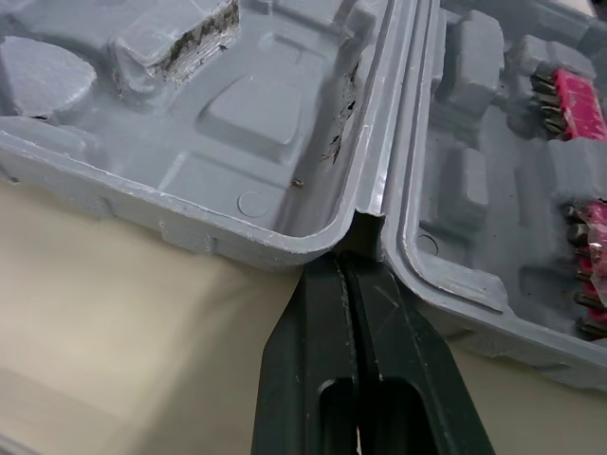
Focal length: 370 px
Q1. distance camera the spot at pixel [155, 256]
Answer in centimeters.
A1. Around 9.0 cm

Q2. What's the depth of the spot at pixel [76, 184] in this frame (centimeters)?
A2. Around 7.9 cm

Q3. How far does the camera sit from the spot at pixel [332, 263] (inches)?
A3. Around 3.4 in

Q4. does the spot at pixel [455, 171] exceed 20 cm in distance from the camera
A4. No

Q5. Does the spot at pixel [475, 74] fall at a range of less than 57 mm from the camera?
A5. No

